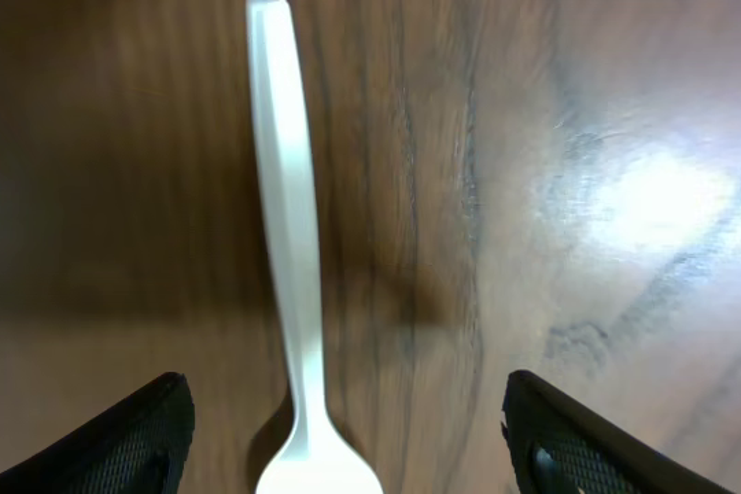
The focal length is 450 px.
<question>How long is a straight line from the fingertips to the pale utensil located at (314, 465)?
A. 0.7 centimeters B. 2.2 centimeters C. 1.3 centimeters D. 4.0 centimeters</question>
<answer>D.</answer>
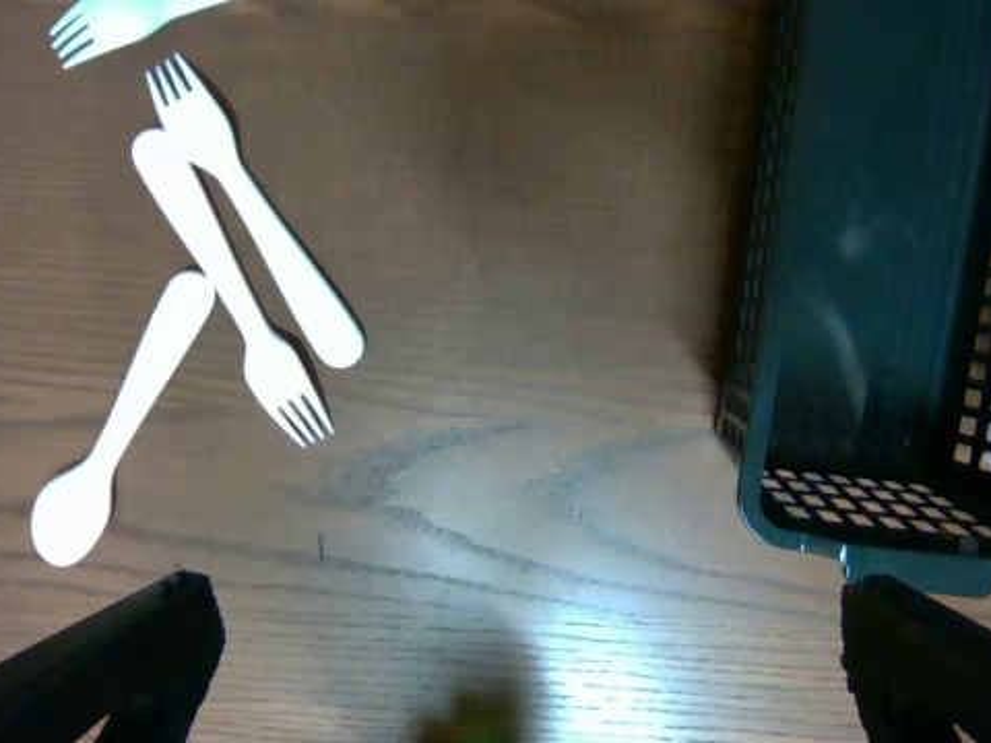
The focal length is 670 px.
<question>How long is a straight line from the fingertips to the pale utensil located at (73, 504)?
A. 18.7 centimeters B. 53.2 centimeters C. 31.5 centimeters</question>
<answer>C.</answer>
